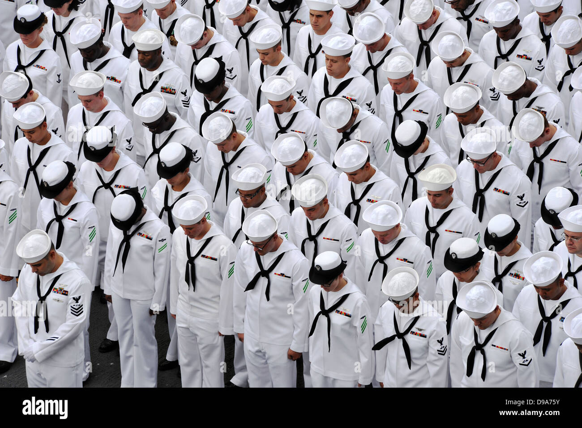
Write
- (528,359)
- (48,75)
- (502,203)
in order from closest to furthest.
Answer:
(528,359), (502,203), (48,75)

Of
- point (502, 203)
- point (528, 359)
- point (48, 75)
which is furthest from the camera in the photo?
point (48, 75)

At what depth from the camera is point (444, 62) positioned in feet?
32.9

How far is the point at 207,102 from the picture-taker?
32.8ft

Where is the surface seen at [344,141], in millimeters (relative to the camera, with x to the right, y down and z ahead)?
(539, -726, 9438)

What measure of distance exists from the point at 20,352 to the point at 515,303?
4269 mm

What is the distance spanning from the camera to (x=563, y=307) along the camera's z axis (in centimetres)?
742

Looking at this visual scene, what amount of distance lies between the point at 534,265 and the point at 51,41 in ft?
22.9

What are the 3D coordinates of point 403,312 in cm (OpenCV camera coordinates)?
(89, 78, 743)

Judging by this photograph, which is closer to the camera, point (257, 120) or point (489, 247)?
point (489, 247)

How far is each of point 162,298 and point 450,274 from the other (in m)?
2.65

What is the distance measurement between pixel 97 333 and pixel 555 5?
19.6ft

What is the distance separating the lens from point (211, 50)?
10570 mm

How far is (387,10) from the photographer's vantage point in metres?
10.8

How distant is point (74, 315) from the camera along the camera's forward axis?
7.97m

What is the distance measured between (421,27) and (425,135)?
81.1 inches

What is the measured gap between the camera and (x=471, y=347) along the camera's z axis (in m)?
7.23

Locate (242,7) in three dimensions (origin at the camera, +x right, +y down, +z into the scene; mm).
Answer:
(-538, -2301, 10469)

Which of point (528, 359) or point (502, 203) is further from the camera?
point (502, 203)

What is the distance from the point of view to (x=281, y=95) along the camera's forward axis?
938 cm

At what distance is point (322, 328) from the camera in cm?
778

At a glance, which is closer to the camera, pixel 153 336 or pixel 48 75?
pixel 153 336
